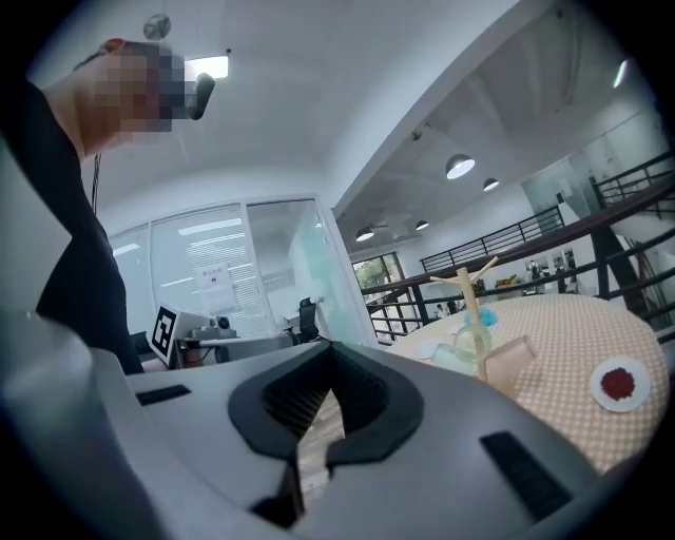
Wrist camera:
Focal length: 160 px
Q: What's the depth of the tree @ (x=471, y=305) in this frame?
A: 0.9 feet.
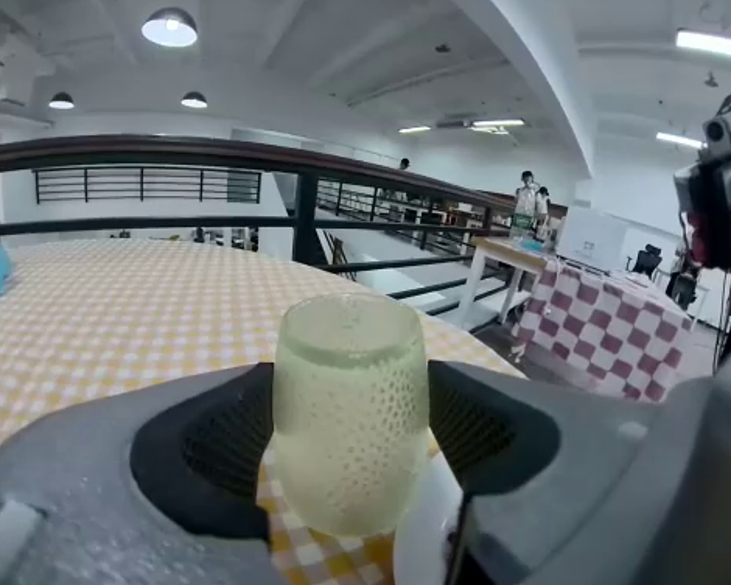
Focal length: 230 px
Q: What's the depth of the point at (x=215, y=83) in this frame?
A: 10.8 feet.
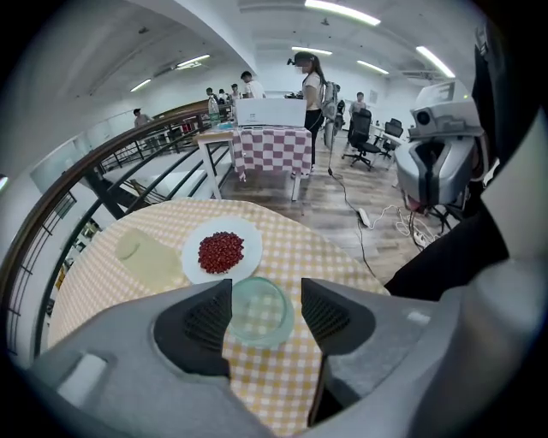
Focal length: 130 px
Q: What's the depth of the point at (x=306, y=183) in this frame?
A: 5.9 feet.
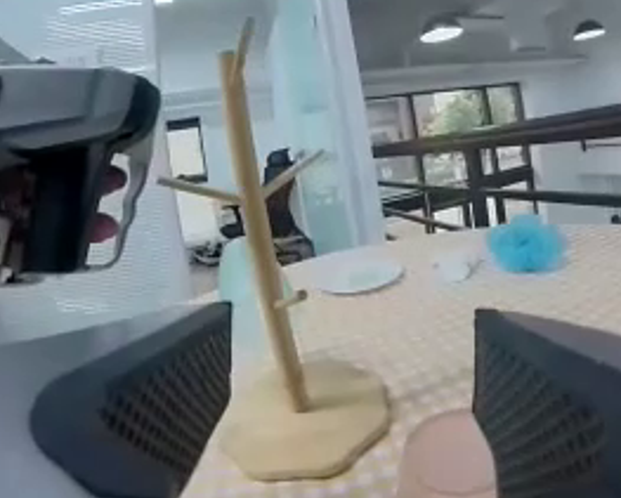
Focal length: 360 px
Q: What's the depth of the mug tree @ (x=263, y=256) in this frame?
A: 1.0 feet.
